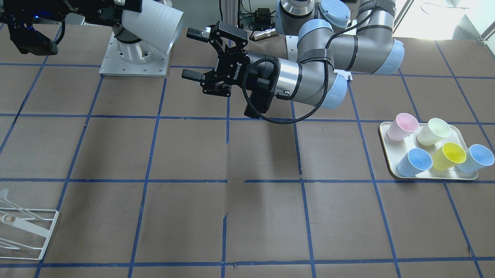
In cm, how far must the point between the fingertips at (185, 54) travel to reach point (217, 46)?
6.9
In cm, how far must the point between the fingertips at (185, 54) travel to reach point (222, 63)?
7.1
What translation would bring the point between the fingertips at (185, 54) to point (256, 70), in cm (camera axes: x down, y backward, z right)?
3.2, 0.8, 13.3
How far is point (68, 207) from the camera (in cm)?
79.1
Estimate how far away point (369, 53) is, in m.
0.563
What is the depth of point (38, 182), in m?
0.823
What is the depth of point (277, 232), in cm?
78.0
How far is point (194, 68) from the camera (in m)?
1.083
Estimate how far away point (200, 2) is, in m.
2.348
